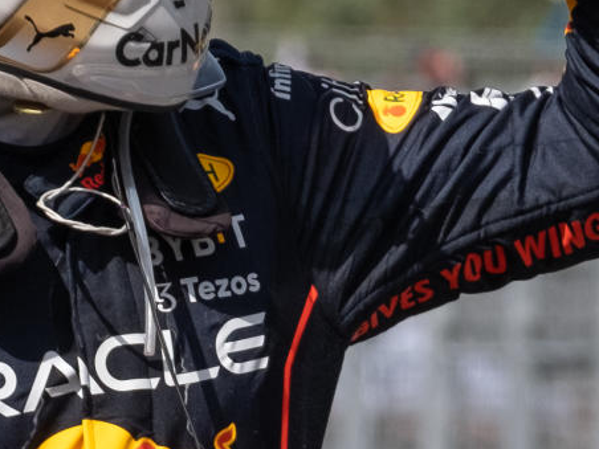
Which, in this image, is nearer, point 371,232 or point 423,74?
point 371,232

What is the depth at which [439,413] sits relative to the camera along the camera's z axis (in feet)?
61.4

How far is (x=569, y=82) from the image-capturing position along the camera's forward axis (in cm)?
646

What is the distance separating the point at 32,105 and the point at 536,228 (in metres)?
0.65

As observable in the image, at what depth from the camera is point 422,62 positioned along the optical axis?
25.6m

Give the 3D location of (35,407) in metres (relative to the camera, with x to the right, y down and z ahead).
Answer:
(-0.28, 0.19, 5.88)

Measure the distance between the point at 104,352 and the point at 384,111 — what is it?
2.61 feet

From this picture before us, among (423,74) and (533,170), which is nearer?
(533,170)

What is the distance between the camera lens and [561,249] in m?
6.55

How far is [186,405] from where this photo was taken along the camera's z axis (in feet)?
19.7

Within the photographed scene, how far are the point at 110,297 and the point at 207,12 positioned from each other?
0.40m

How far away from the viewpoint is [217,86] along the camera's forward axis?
640 centimetres

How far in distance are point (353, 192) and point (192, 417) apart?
0.54 meters

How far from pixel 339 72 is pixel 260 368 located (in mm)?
24584

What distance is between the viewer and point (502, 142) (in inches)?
259

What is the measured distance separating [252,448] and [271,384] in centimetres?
12

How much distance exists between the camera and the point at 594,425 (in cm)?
1821

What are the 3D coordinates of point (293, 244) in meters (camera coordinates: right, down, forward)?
(-0.01, 0.02, 6.39)

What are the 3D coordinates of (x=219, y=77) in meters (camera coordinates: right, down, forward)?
(-0.09, -0.17, 6.44)

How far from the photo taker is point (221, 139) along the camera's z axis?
21.2ft
